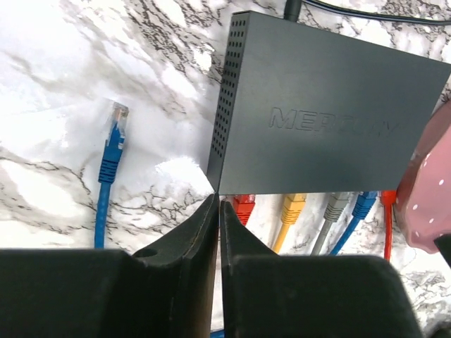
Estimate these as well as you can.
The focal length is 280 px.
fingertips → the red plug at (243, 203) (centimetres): 4.3
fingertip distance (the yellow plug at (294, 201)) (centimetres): 7.9
